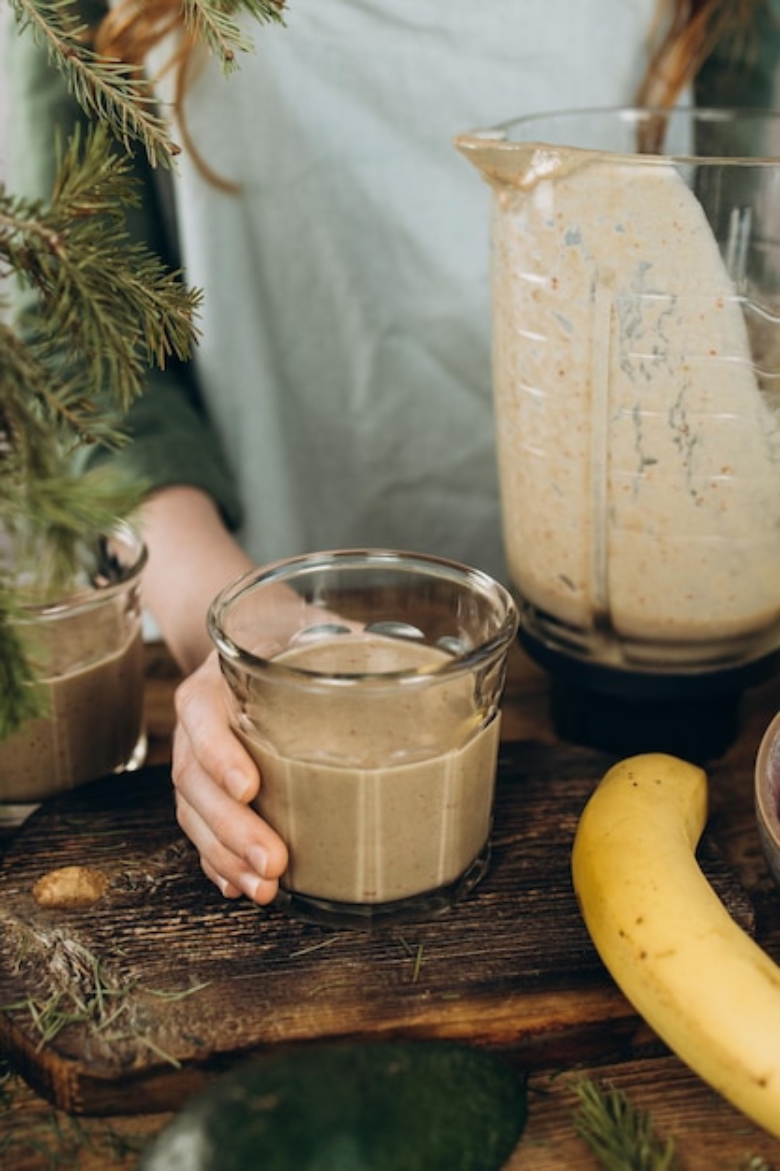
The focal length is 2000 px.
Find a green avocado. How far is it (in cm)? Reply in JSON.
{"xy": [350, 1112], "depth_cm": 50.2}
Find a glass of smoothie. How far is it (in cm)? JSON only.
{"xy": [371, 722], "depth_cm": 56.8}
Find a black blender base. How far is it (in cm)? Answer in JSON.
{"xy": [646, 722], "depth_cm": 68.1}
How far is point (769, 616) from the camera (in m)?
0.660
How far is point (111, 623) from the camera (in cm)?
66.3
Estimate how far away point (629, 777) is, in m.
0.617
